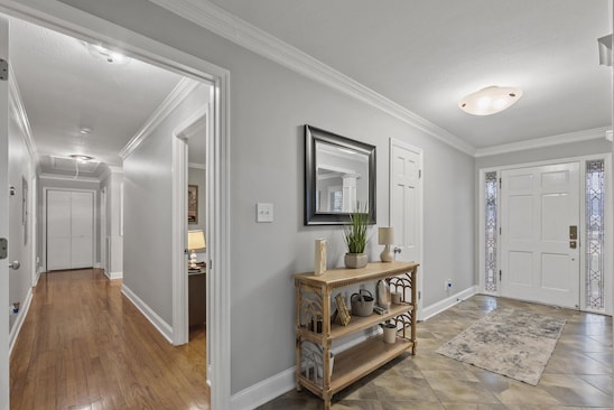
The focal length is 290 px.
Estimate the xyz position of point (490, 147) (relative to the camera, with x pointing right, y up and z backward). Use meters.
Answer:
(2.87, 0.90, -4.61)

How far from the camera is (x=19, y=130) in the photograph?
9.51 feet

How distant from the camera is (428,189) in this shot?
11.8ft

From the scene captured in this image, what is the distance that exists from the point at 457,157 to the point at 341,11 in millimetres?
3288

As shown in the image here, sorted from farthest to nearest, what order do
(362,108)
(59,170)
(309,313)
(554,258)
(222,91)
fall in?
(59,170) > (554,258) > (362,108) > (309,313) > (222,91)

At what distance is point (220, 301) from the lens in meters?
1.69

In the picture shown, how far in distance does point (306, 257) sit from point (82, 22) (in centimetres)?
177

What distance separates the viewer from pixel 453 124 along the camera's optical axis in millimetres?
3641

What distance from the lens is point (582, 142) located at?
3.92 meters

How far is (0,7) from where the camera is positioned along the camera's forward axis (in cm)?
114

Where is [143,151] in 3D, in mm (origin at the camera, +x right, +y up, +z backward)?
(-2099, 677, -3743)

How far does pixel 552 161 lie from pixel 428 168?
201cm

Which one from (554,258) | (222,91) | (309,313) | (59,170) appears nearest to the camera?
(222,91)

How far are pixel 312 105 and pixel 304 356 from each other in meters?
1.85

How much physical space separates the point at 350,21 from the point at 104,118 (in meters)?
2.87

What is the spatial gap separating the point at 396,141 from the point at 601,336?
9.40ft

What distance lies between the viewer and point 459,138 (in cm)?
420

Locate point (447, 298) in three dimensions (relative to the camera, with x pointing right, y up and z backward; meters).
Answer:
(1.88, -1.26, -3.87)

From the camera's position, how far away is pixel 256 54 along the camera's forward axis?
1915 mm

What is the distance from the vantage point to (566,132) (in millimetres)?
3950

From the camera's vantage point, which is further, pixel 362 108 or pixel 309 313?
pixel 362 108

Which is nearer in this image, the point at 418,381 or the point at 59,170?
the point at 418,381

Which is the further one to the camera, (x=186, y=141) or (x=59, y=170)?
(x=59, y=170)
